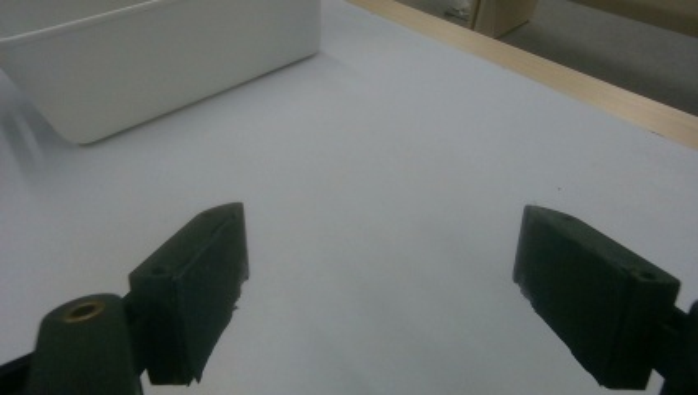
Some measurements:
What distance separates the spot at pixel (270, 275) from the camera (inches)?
8.5

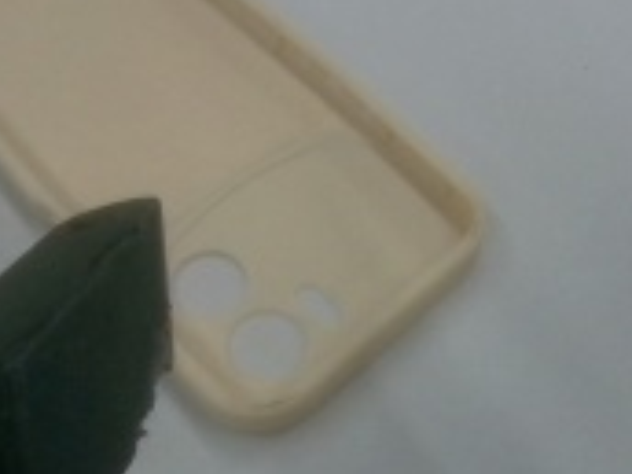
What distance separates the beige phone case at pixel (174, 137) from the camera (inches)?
8.4

